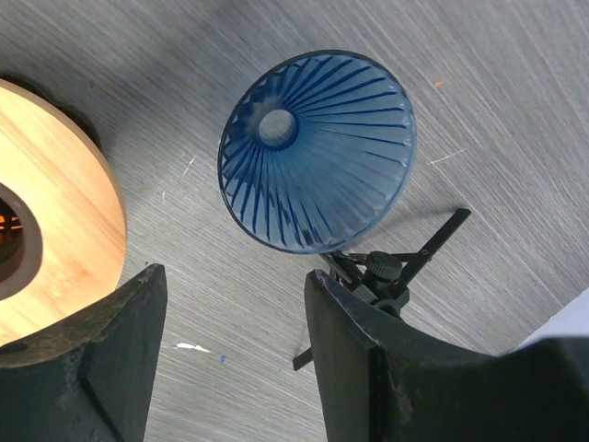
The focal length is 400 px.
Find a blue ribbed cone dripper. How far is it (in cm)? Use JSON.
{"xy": [317, 154], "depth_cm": 23.6}
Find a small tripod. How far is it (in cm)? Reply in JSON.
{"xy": [378, 285], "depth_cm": 24.3}
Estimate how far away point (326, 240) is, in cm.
20.5
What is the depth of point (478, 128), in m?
0.282
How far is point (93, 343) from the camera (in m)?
0.077
